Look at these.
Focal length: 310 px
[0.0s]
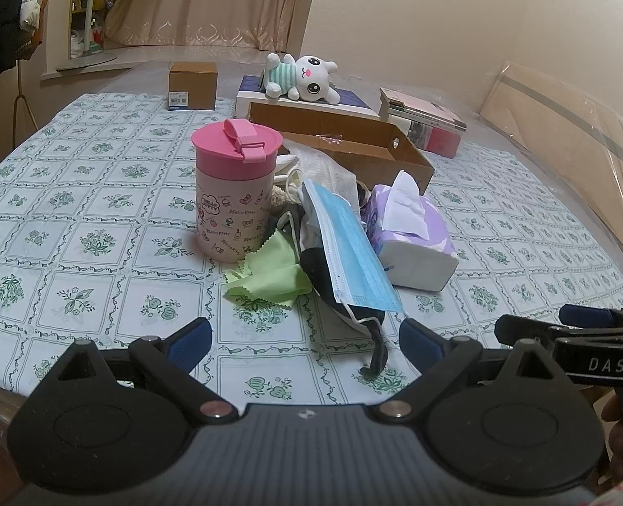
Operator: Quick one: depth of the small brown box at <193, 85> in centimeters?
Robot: approximately 62.4 cm
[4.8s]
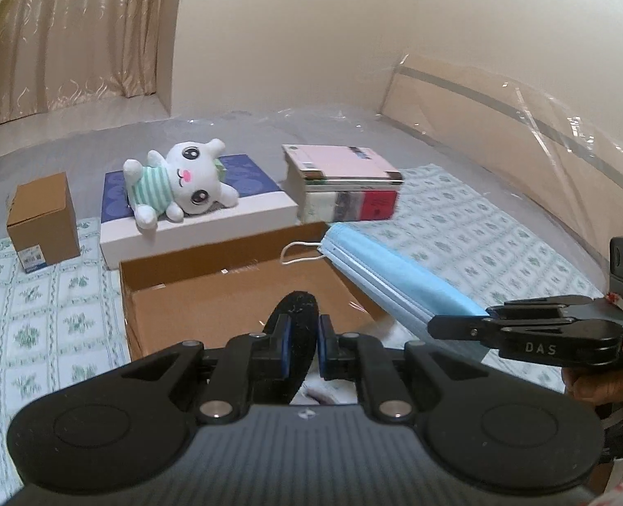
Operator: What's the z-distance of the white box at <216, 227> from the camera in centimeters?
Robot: approximately 49.7 cm
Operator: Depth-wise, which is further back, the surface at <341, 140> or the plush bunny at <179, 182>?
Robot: the surface at <341, 140>
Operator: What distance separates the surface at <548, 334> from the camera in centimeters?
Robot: approximately 13.9 cm
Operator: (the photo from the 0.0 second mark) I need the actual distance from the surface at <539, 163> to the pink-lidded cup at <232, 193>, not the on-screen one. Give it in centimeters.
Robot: approximately 155.1 cm
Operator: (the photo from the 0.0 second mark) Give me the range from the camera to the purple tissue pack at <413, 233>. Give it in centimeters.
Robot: approximately 32.4 cm
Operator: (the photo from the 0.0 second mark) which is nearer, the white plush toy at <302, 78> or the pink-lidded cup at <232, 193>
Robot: the pink-lidded cup
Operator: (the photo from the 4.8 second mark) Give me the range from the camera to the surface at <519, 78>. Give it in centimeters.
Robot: approximately 100.1 cm
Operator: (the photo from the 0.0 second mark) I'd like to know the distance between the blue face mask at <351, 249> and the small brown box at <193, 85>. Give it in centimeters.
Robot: approximately 61.6 cm
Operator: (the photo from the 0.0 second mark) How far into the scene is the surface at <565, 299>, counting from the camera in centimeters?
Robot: approximately 42.0 cm
